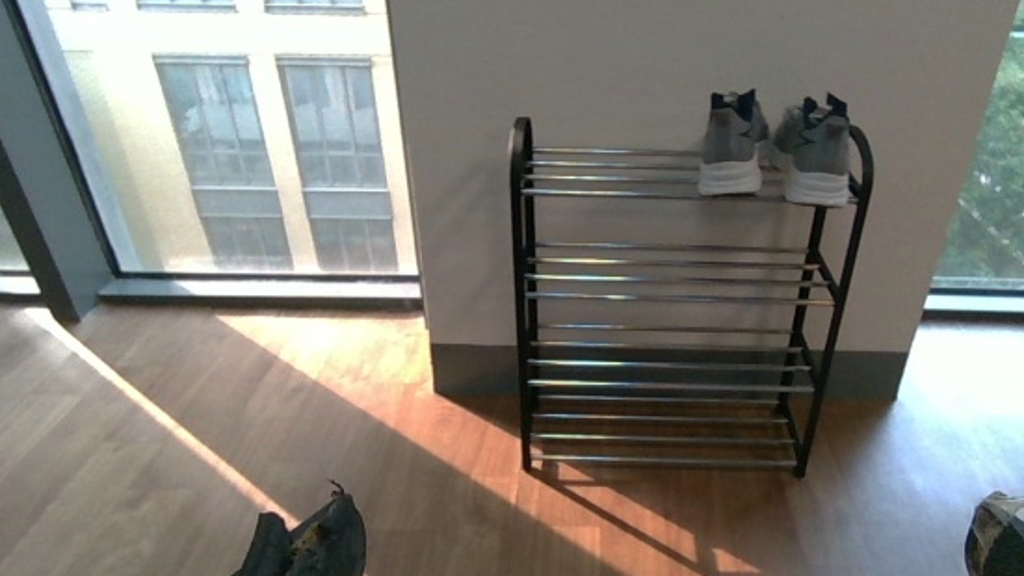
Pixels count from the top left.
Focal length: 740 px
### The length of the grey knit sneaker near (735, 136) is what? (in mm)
129 millimeters

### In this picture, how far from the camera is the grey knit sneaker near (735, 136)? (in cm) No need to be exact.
96 centimeters

